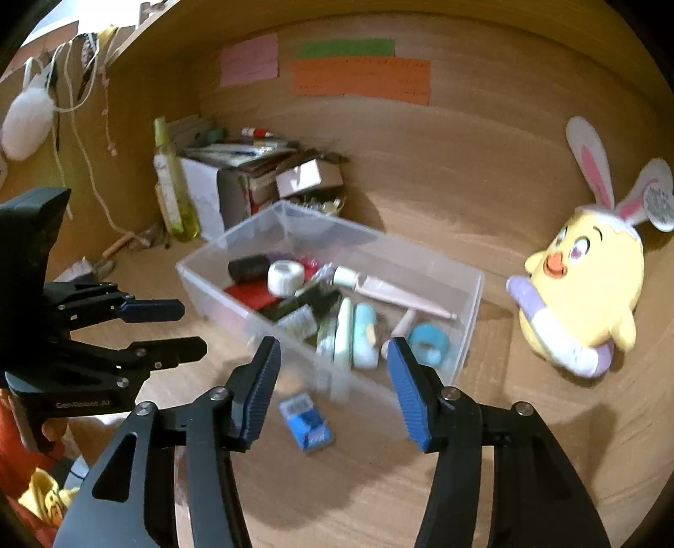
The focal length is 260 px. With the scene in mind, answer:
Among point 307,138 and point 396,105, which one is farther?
point 307,138

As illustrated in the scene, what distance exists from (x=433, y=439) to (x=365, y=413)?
0.426 ft

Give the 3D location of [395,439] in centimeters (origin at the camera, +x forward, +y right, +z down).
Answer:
(17.9, 5.2, 12.8)

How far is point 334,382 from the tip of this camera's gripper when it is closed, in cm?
5.0

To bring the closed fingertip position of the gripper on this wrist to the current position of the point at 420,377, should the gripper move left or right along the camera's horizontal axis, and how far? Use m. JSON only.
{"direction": "right", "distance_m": 0.031}

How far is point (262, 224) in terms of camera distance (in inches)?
11.89

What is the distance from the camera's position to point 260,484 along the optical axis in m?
0.148

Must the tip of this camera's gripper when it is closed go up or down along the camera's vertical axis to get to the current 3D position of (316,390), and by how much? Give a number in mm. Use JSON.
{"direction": "down", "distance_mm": 56}

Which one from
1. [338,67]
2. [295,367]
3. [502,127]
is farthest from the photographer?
[338,67]

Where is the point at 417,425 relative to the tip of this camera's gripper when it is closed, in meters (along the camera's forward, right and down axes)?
(-0.058, 0.027, 0.010)

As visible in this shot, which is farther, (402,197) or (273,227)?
(402,197)

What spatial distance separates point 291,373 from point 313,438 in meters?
0.061

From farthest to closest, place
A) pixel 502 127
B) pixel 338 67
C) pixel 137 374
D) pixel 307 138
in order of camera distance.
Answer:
pixel 307 138 > pixel 338 67 > pixel 502 127 > pixel 137 374

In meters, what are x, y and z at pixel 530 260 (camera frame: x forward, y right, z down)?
(0.280, 0.271, -0.028)

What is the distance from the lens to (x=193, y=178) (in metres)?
0.329

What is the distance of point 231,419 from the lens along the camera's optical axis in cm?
6.7

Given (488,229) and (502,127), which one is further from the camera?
(488,229)

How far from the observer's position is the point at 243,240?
284mm

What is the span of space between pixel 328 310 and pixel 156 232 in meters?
0.384

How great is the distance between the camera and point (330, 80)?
29.1 centimetres

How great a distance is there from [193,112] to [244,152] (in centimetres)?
26.8

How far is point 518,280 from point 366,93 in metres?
0.298

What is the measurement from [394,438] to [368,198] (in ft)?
1.058

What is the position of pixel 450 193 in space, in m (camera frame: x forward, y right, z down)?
(0.311, 0.160, -0.117)

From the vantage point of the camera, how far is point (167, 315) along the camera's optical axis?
17.8 cm

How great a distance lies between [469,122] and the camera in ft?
0.791

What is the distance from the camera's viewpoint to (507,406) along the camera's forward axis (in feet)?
0.614
